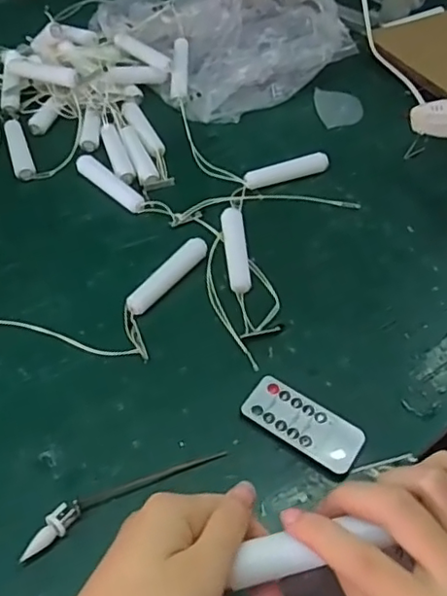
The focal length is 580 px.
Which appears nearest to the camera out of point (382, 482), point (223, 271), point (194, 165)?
point (382, 482)

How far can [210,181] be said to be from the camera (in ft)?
1.928

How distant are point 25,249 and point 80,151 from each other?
13.6 centimetres

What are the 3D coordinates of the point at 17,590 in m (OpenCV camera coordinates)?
(-0.120, 0.170, 0.352)

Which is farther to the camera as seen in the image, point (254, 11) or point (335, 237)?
point (254, 11)

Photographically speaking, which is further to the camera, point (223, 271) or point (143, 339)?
point (223, 271)

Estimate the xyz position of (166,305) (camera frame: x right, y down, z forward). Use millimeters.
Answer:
(-47, 6, 484)

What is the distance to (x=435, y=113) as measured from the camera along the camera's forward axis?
0.578 metres

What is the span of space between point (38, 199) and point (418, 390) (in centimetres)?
39.0

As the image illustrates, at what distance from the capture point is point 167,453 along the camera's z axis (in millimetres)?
408

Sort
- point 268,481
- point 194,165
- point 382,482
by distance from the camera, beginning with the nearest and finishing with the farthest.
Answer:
point 382,482 < point 268,481 < point 194,165

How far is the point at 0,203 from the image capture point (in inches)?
22.33

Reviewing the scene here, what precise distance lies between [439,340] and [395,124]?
302 mm

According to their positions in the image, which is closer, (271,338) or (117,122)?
(271,338)

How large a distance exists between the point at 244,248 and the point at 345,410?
0.562 feet

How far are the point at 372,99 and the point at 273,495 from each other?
49.9cm

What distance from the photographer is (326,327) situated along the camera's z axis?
478 mm

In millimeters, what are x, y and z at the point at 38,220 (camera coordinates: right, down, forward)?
(-176, -74, 555)

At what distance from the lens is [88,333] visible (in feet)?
1.538

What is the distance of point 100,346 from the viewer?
1.510 ft

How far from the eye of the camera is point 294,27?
27.50 inches

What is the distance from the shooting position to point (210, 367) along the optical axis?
446 mm

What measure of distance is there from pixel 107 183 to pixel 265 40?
0.286 meters
